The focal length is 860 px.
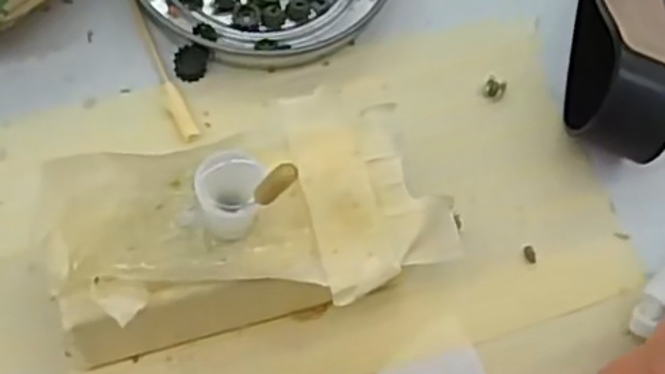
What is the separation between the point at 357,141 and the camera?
0.19m

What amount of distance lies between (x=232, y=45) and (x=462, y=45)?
0.07 m

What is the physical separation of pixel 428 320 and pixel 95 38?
11.8 cm

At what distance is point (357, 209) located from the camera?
18.5 centimetres

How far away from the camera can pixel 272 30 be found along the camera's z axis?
24.2cm

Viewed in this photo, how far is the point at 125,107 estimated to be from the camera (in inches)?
8.91

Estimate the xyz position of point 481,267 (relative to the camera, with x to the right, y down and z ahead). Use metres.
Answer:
(0.037, 0.020, 0.218)

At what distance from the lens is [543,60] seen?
24.8 centimetres

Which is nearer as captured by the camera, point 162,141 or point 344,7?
point 162,141

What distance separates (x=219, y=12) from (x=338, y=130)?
2.78 inches

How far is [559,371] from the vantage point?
21.2 cm

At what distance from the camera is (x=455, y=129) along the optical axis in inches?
9.27

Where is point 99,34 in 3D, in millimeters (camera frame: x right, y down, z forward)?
(-65, -43, 236)

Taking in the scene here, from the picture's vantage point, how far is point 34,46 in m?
0.23

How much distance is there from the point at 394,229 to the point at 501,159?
0.06 m

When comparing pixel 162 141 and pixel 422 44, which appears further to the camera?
pixel 422 44

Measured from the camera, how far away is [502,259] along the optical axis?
220 mm

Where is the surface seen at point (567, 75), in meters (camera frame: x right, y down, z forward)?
(0.065, -0.031, 0.245)

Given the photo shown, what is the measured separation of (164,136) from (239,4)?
0.05 m

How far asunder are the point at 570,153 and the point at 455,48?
4.4 cm
